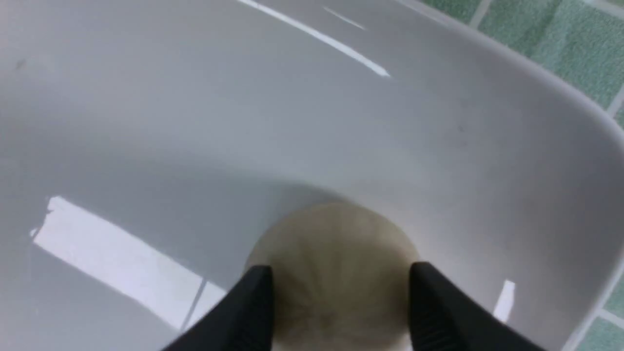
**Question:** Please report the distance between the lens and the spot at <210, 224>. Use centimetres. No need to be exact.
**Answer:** 15 cm.

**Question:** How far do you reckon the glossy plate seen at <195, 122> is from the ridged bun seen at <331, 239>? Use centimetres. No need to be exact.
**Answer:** 6 cm.

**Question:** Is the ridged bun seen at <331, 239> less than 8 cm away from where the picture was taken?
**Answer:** No.

